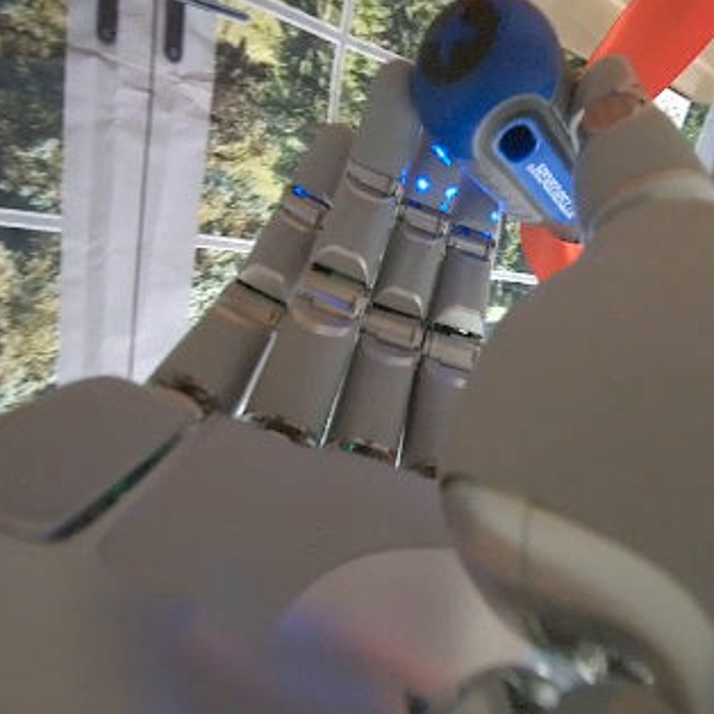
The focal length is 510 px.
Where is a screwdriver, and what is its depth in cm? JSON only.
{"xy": [490, 69], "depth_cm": 10.1}
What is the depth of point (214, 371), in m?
0.092
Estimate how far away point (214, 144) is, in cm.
45.4
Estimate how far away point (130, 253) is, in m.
0.444
